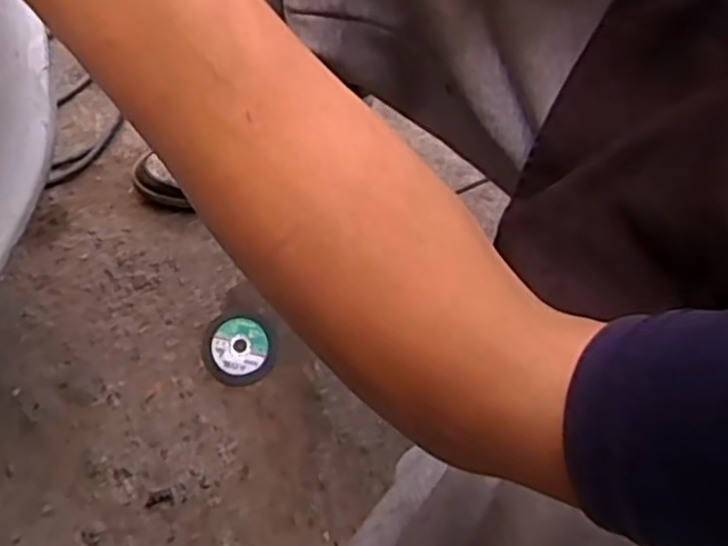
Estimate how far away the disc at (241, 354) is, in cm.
89.0
